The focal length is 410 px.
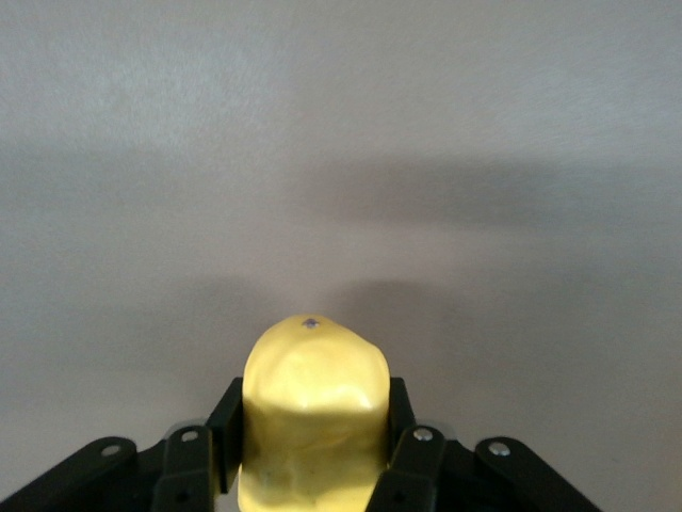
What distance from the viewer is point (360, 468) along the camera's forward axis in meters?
0.138

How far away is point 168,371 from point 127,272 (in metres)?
0.052

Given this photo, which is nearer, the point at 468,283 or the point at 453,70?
the point at 453,70

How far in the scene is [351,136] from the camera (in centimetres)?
17.5

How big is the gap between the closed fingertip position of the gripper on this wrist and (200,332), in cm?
7.2

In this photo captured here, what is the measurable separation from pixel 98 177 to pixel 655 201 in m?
0.246

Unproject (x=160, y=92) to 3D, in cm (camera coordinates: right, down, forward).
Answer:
(-7.8, -7.1, 17.3)

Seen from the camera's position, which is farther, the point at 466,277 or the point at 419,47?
the point at 466,277

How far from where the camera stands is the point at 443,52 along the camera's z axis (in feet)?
0.547

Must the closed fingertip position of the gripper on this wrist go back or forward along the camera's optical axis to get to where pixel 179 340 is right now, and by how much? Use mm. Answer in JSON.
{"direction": "forward", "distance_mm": 34}

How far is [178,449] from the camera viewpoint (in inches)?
4.28

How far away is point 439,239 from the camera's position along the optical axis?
0.185 metres

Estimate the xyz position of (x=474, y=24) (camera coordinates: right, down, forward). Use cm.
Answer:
(5.2, -9.5, 16.4)

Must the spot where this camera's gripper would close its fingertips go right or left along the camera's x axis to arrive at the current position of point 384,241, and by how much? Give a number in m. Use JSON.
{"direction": "right", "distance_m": 0.028}

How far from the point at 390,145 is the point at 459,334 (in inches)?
3.68

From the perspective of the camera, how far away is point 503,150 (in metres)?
0.175

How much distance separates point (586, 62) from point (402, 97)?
7.6cm

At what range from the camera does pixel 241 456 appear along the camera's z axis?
0.456 feet

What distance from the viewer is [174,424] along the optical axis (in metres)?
0.208

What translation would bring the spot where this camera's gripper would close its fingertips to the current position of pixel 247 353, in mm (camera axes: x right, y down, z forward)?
(-37, -17, 38)

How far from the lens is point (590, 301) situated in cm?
19.2

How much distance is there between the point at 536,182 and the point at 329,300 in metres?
0.105

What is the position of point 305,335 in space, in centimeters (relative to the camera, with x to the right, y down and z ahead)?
(-1.4, 2.6, 14.5)

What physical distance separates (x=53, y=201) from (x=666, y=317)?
0.947ft
